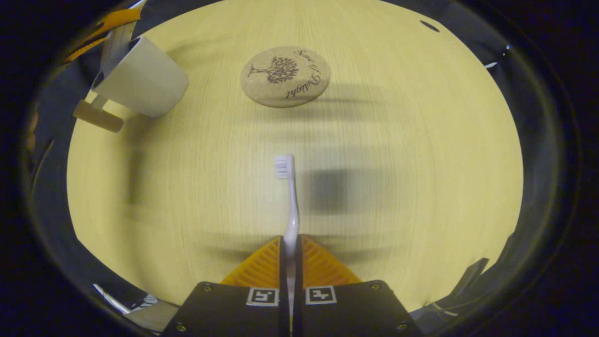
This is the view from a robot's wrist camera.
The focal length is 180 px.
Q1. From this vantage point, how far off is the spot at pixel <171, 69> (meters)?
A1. 0.124 m

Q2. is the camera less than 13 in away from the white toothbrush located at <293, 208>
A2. Yes

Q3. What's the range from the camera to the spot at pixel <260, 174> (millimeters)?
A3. 154 mm

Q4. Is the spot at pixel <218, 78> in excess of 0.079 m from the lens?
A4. Yes

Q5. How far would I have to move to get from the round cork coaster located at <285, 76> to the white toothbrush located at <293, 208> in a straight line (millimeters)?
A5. 148 mm

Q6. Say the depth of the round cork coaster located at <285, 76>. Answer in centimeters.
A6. 16.0 cm

